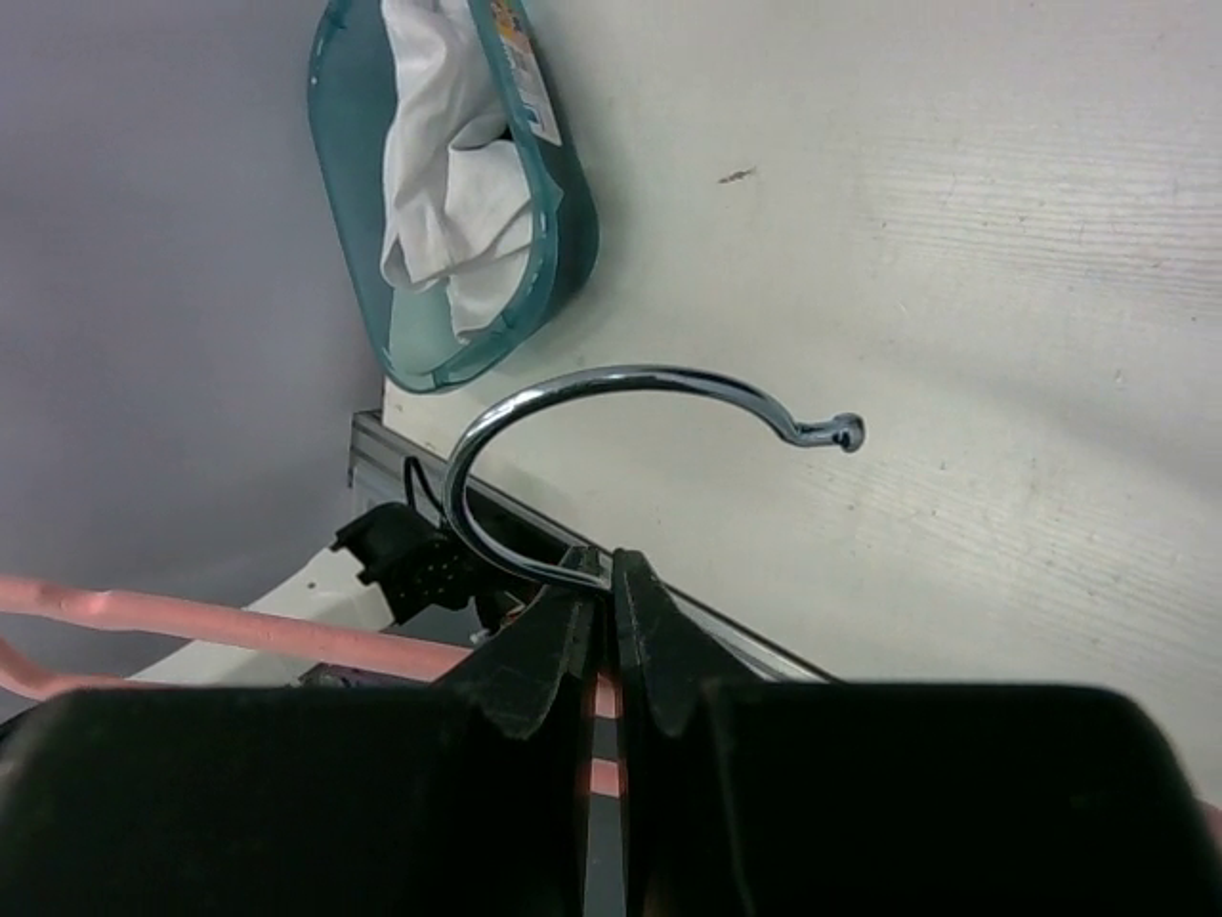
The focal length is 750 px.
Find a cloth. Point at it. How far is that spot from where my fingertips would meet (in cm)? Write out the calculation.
Where the fingertips would meet: at (592, 550), depth: about 14.9 cm
Cloth: at (461, 228), depth: about 53.3 cm
Ahead = object depth - fingertip depth = 53.3 - 14.9 = 38.4 cm
Right of the fingertips: about -10.1 cm
Down from the fingertips: about -18.0 cm
Straight-line distance = sqrt(ahead^2 + right^2 + down^2) = sqrt(38.4^2 + (-10.1)^2 + (-18.0)^2) = 43.6 cm
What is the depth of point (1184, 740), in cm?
34.4
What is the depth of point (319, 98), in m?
0.693
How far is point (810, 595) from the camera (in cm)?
47.3
